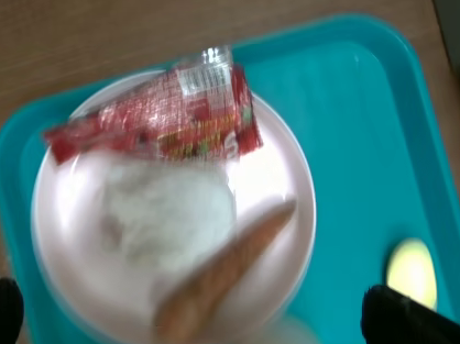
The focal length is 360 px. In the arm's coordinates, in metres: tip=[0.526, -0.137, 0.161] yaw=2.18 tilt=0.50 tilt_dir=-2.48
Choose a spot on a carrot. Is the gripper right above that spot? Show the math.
Carrot: pixel (220, 270)
Where the gripper would land: (198, 232)
Offset right in the image ≈ 0.014 m
Offset up in the image ≈ -0.023 m
Image right, in the arm's axes = (cos(yaw), sin(yaw)) = (cos(2.18), sin(2.18)) = (-0.572, 0.820)
Image up, in the arm's axes = (-sin(yaw), cos(yaw)) = (-0.820, -0.572)
Move = offset right * image right + offset up * image up = 0.014 * (-0.572, 0.820) + (-0.023) * (-0.820, -0.572) = (0.011, 0.025) m
Target = tip + move = (0.526, -0.137) + (0.011, 0.025) = (0.537, -0.112) m
Length of the move = sqrt(0.011^2 + 0.025^2) = 0.027 m
Lined up (within 0.02 m)? 0.027 >= 0.02, so no
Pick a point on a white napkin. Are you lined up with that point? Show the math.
White napkin: pixel (165, 209)
Where the gripper would land: (198, 232)
Offset right in the image ≈ -0.022 m
Offset up in the image ≈ 0.016 m
Image right, in the arm's axes = (cos(yaw), sin(yaw)) = (cos(2.18), sin(2.18)) = (-0.572, 0.820)
Image up, in the arm's axes = (-sin(yaw), cos(yaw)) = (-0.820, -0.572)
Move = offset right * image right + offset up * image up = -0.022 * (-0.572, 0.820) + 0.016 * (-0.820, -0.572) = (-0.001, -0.027) m
Target = tip + move = (0.526, -0.137) + (-0.001, -0.027) = (0.525, -0.164) m
Length of the move = sqrt((-0.001)^2 + (-0.027)^2) = 0.027 m
Lined up (within 0.02 m)? 0.027 >= 0.02, so no
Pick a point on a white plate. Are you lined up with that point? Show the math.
White plate: pixel (62, 261)
Where the gripper would land: (198, 232)
Offset right in the image ≈ -0.095 m
Offset up in the image ≈ -0.022 m
Image right, in the arm's axes = (cos(yaw), sin(yaw)) = (cos(2.18), sin(2.18)) = (-0.572, 0.820)
Image up, in the arm's axes = (-sin(yaw), cos(yaw)) = (-0.820, -0.572)
Move = offset right * image right + offset up * image up = -0.095 * (-0.572, 0.820) + (-0.022) * (-0.820, -0.572) = (0.072, -0.065) m
Target = tip + move = (0.526, -0.137) + (0.072, -0.065) = (0.598, -0.202) m
Length of the move = sqrt(0.072^2 + (-0.065)^2) = 0.097 m
Lined up (within 0.02 m)? 0.097 >= 0.02, so no
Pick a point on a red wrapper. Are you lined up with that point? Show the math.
Red wrapper: pixel (165, 119)
Where the gripper would land: (198, 232)
Offset right in the image ≈ -0.021 m
Offset up in the image ≈ 0.072 m
Image right, in the arm's axes = (cos(yaw), sin(yaw)) = (cos(2.18), sin(2.18)) = (-0.572, 0.820)
Image up, in the arm's axes = (-sin(yaw), cos(yaw)) = (-0.820, -0.572)
Move = offset right * image right + offset up * image up = -0.021 * (-0.572, 0.820) + 0.072 * (-0.820, -0.572) = (-0.047, -0.058) m
Target = tip + move = (0.526, -0.137) + (-0.047, -0.058) = (0.479, -0.195) m
Length of the move = sqrt((-0.047)^2 + (-0.058)^2) = 0.075 m
Lined up (within 0.02 m)? 0.075 >= 0.02, so no
